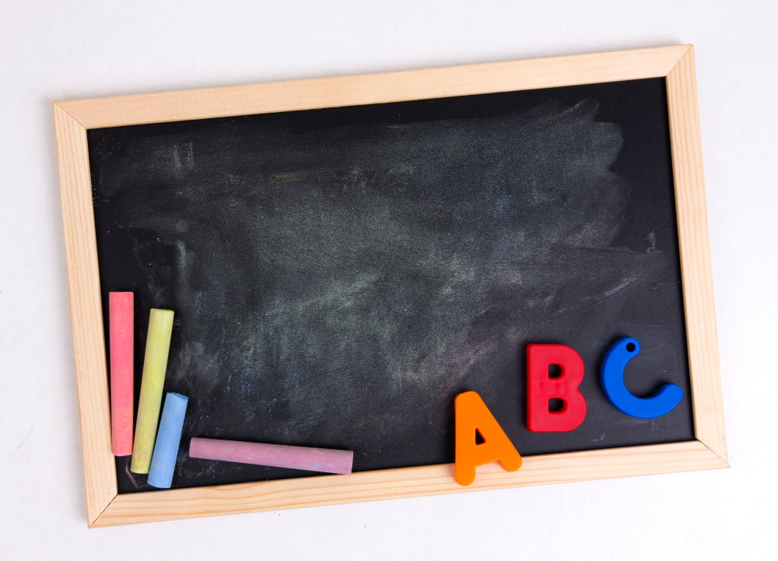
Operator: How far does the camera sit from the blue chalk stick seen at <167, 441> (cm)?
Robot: approx. 30 cm
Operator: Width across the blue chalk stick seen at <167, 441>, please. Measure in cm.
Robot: approx. 1 cm
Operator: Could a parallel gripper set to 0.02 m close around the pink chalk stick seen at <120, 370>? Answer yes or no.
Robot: yes
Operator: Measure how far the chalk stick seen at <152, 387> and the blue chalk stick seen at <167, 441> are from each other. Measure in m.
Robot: approx. 0.03 m
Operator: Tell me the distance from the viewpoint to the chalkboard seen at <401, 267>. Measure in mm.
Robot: approx. 308 mm
